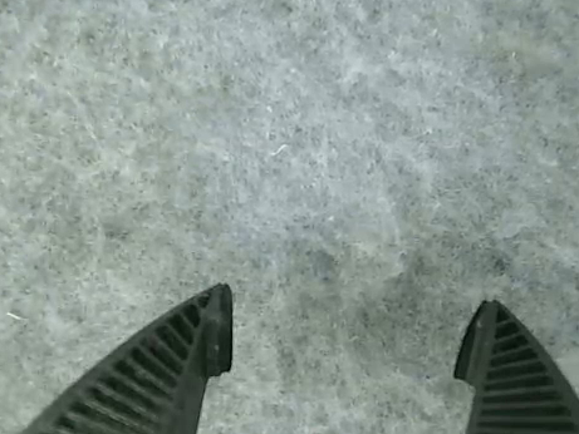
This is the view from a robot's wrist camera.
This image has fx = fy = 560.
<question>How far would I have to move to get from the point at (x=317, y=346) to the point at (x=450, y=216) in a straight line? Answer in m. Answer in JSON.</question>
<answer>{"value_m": 0.057}</answer>
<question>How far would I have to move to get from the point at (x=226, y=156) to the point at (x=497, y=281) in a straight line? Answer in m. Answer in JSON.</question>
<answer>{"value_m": 0.091}</answer>
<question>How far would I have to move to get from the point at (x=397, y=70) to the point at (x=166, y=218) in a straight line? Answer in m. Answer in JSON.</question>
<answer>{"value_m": 0.086}</answer>
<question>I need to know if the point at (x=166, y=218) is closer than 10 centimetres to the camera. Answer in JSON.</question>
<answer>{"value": false}</answer>
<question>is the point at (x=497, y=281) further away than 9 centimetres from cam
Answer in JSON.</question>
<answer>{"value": true}</answer>
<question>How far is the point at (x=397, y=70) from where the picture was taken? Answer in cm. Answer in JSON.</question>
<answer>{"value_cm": 18.1}</answer>
